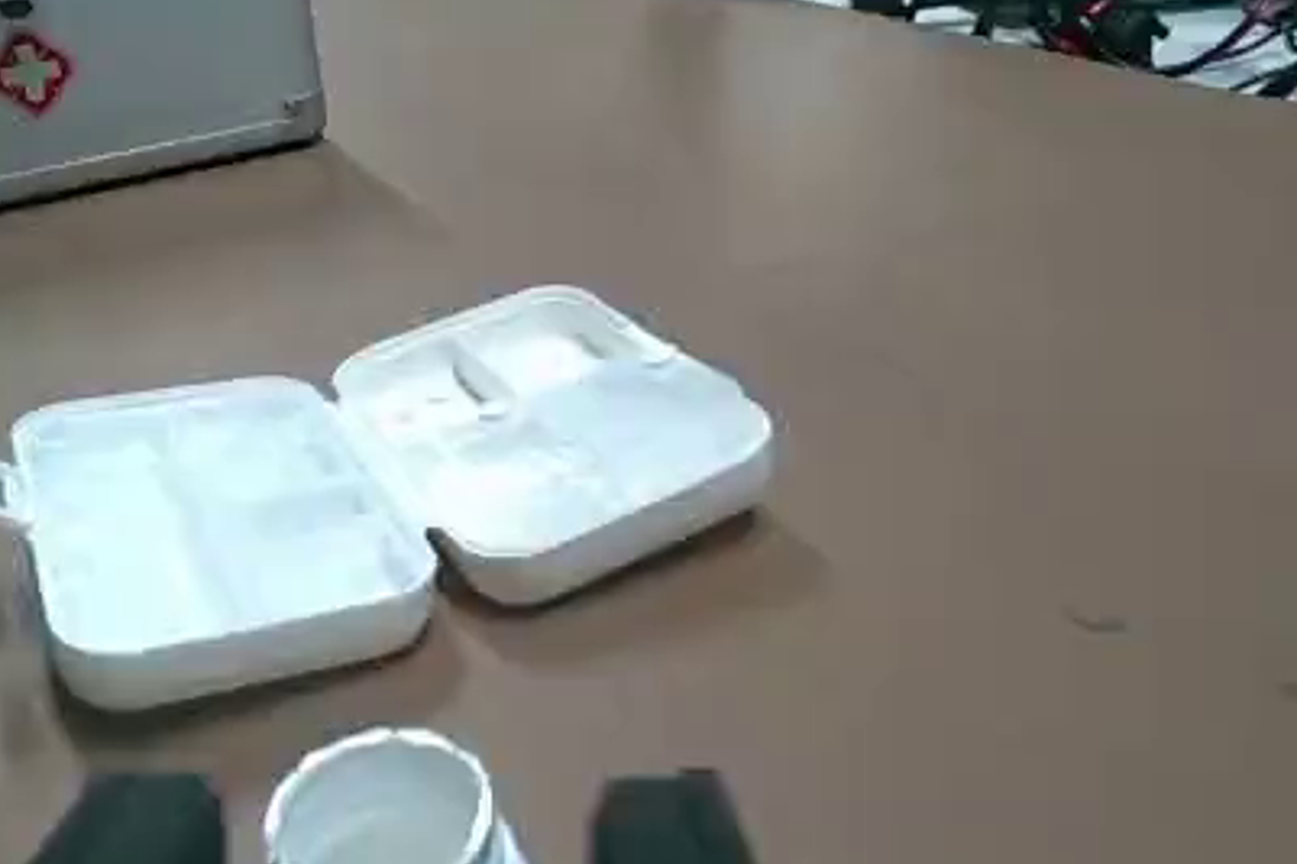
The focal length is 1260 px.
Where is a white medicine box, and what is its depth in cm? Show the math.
Location: (231, 532)
Opposite edges: (33, 574), (750, 403)
Apparent size = sqrt((750 - 33)^2 + (574 - 403)^2) = 737 px
Real size ≈ 15.4 cm
Distance from the camera = focal length * real size / apparent size = 1260 * 15.4 / 737 = 26.3 cm
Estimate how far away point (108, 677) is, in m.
0.222
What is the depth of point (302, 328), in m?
0.397
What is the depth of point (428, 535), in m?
0.265
